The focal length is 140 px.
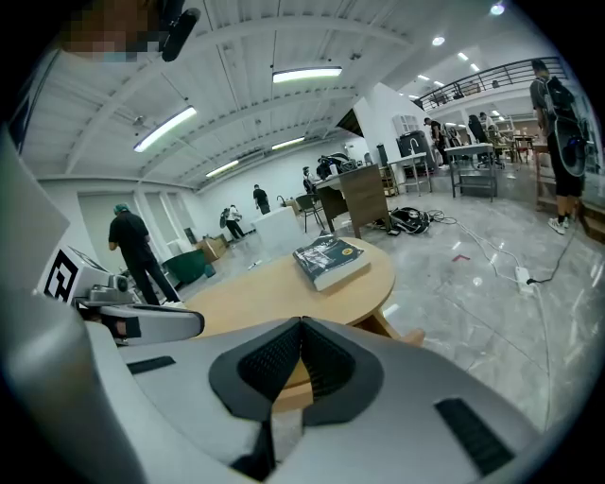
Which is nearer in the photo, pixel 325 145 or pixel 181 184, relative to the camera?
pixel 181 184

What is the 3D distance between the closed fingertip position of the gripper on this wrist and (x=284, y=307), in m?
0.284

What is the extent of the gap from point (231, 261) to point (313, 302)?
9.835ft

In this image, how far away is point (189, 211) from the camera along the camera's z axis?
12.918ft

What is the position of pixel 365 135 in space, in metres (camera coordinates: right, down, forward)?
(1.755, -3.087, 3.187)

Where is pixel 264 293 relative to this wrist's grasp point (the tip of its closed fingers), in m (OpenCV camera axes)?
(-0.122, 0.108, 0.354)

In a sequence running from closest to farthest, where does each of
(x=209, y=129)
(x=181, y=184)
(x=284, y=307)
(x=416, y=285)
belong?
(x=284, y=307)
(x=416, y=285)
(x=209, y=129)
(x=181, y=184)

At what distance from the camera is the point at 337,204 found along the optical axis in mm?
1995

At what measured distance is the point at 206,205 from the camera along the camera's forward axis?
4.306 metres

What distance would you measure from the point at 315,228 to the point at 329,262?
7.606 feet

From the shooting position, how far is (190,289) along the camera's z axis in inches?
87.81

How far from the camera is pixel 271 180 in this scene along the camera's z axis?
4463 millimetres

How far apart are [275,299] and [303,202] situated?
7.135 feet

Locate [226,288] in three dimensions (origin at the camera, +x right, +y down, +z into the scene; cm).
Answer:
(-34.9, 19.6, 59.6)

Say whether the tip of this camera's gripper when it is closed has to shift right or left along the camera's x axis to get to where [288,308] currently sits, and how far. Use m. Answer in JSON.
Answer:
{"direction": "left", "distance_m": 0.028}

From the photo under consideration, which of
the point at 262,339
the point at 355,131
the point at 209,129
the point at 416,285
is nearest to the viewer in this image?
the point at 262,339

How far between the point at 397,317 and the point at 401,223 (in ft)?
3.625

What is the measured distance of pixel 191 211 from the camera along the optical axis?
4.019 m

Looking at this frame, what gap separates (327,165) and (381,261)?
140.9cm

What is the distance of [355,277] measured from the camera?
36.5 cm

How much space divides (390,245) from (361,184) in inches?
25.15

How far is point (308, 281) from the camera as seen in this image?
437mm

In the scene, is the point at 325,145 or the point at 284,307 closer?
the point at 284,307

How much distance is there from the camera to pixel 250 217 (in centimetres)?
470.0

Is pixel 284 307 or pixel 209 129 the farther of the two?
pixel 209 129

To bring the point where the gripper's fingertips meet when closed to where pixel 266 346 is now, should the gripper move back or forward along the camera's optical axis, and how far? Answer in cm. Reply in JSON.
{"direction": "back", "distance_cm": 3.3}

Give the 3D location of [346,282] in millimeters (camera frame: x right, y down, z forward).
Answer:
(118, 96, 365)
